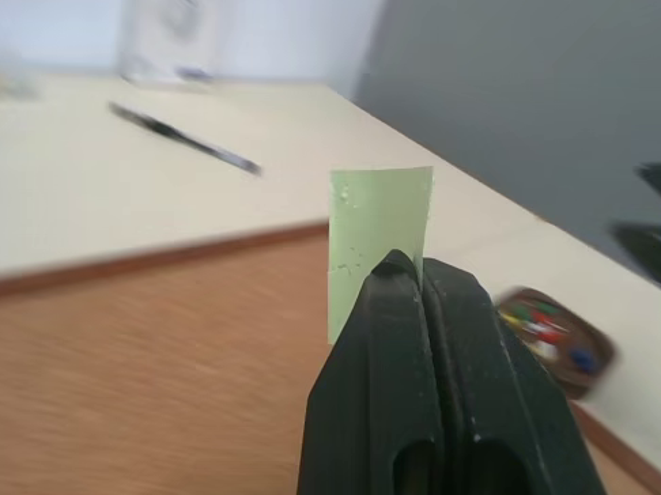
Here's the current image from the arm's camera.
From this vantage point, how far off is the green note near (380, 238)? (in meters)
0.11 meters
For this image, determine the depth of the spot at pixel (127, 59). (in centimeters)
59 centimeters
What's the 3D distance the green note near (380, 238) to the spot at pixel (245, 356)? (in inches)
7 inches
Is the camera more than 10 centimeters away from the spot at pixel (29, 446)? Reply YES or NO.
YES
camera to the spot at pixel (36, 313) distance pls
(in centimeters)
27 centimeters
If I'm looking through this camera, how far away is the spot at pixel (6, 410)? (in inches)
9 inches
